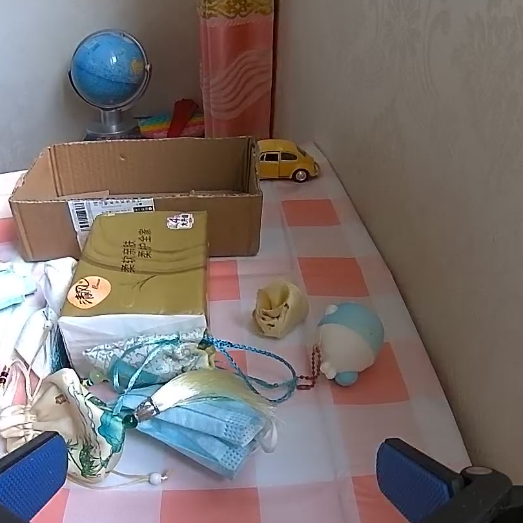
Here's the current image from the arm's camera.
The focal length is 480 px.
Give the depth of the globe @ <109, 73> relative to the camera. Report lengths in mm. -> Approximately 1044 millimeters.
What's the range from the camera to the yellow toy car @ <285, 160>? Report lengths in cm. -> 54.3 centimeters or so.
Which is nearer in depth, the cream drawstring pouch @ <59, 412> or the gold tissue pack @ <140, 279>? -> Closer: the cream drawstring pouch
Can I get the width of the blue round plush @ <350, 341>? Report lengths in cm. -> Just about 4.6 centimeters.
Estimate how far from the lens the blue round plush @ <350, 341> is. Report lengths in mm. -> 304 millimeters.
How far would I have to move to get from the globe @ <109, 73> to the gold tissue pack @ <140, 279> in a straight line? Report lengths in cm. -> About 97.1 centimeters apart.
